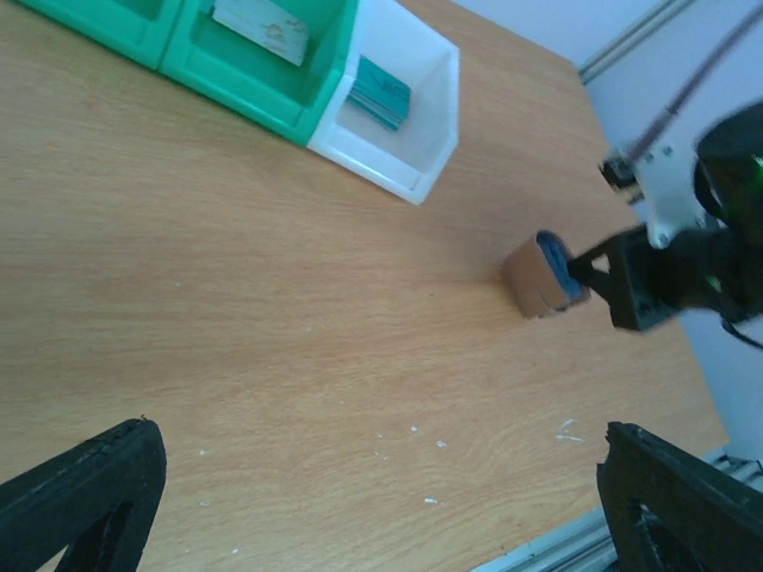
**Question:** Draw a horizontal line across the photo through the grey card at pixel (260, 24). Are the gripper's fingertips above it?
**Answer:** No.

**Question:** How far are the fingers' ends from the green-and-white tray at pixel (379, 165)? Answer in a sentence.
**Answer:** The green-and-white tray at pixel (379, 165) lies roughly 345 millimetres from the fingertips.

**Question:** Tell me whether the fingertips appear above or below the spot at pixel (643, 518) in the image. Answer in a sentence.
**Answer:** The fingertips appear above the spot at pixel (643, 518) in the image.

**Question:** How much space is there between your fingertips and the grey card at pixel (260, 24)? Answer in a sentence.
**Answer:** The distance from the fingertips to the grey card at pixel (260, 24) is 449 millimetres.

